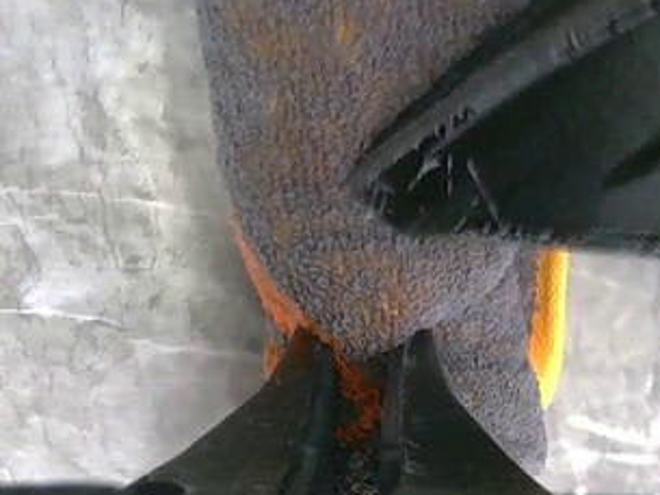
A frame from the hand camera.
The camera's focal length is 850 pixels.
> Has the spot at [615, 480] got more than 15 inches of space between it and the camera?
no
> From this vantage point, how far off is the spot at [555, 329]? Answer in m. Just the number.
0.157
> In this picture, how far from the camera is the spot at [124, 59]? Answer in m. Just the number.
0.150
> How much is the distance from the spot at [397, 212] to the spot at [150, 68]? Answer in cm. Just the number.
5.8
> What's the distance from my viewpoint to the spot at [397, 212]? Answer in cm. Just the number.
12.0
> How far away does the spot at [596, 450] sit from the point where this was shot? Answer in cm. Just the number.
20.5
